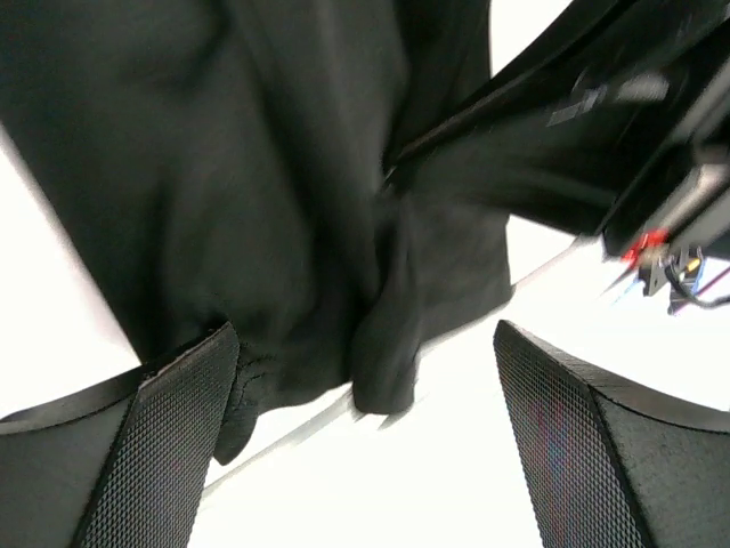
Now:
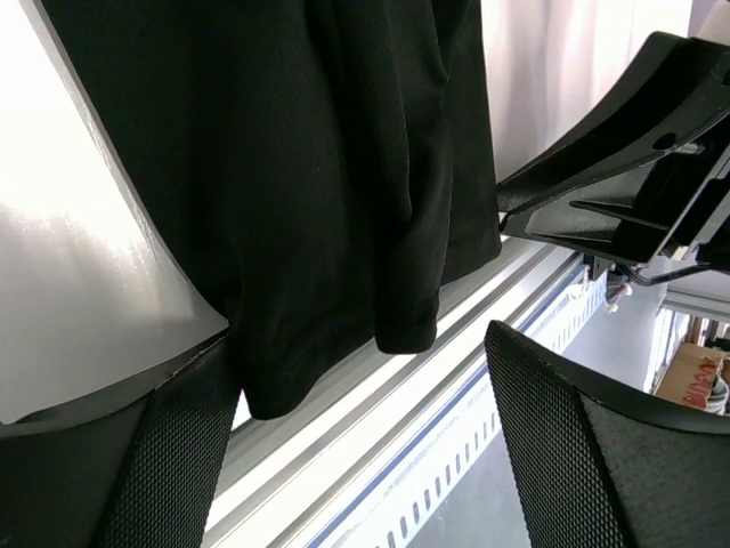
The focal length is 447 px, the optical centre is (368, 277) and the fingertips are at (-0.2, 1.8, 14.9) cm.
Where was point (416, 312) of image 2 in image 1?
[392, 375]
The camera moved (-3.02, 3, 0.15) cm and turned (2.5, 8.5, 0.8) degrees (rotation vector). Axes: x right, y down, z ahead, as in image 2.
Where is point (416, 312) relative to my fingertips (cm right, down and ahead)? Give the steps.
Same point in image 1: (392, 375)
Lens distortion: small
Corrected for the turn = (392, 375) rotated by (-2.5, -8.5, -0.8) degrees = (327, 396)
Shift in x = 327 - 416 = -89 px
Pixels from centre = 327 - 368 = -41 px
Depth = (focal length × move right - pixels from centre × move ahead) / shift = (447 × (-3.02) - (-41) × 0.15) / (-89) = (-1349.94 - (-6.15)) / (-89) = -1343.79 / (-89) = 15.1 cm
Right of the camera = (x - centre x) × depth / focal length = (416 - 368) × 15.1 / 447 = 1.6 cm
Down from the camera = (y - centre y) × depth / focal length = (312 - 277) × 15.1 / 447 = 1.2 cm
From the fingertips = (right, down, depth) - fingertips = (1.6, 1.2, 15.1) - (-0.2, 1.8, 14.9) = (1.8, -0.6, 0.2) cm
Between the fingers? maybe
